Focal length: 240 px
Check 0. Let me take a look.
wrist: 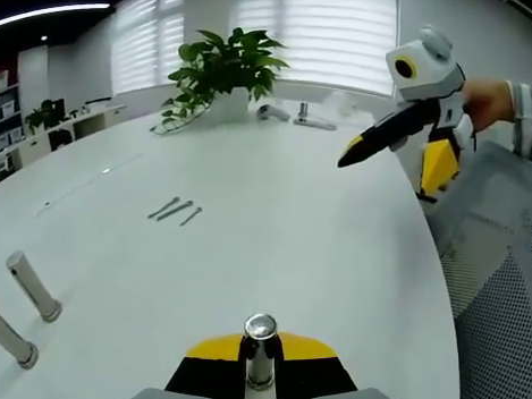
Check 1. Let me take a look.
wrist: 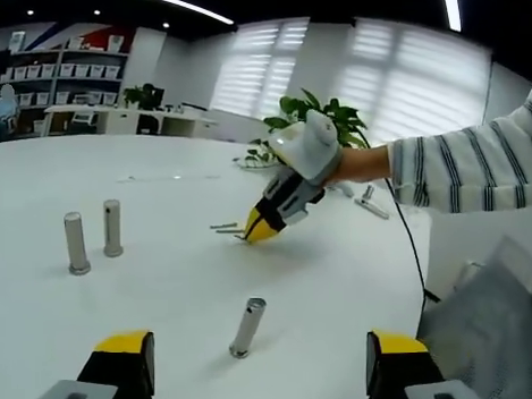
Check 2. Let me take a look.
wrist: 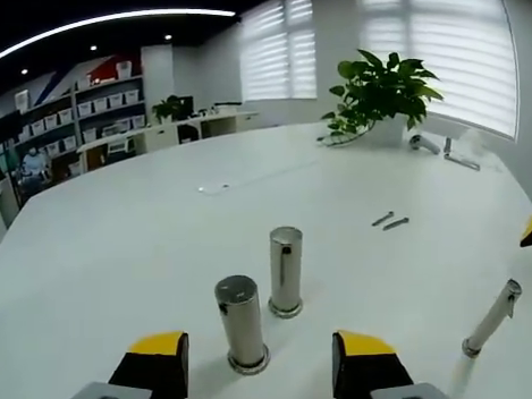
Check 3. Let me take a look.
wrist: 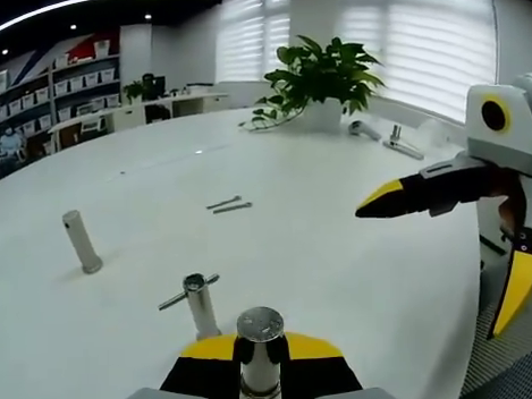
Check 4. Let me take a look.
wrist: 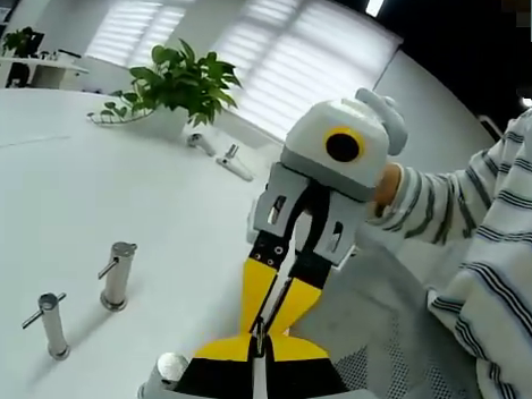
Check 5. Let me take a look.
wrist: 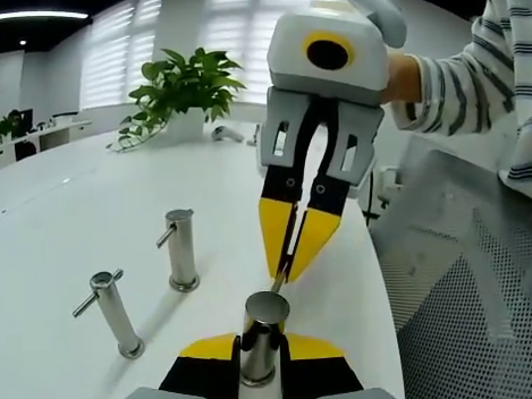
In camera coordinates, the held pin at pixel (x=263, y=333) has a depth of 9 cm.
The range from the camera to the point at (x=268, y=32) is 209 cm.
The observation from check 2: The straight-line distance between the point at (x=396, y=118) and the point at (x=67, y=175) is 491 cm.
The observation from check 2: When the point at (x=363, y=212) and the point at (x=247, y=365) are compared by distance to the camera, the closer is the point at (x=247, y=365).
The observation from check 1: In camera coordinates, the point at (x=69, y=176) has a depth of 39 cm.
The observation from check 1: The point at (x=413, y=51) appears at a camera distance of 193 cm.
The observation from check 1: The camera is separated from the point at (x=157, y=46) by 409 cm.
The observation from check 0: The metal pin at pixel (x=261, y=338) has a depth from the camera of 9 cm.
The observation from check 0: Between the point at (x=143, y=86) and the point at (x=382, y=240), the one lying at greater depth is the point at (x=143, y=86).
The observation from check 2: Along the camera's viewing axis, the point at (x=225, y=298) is 10 cm out.
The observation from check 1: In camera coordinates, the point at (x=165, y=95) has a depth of 477 cm.
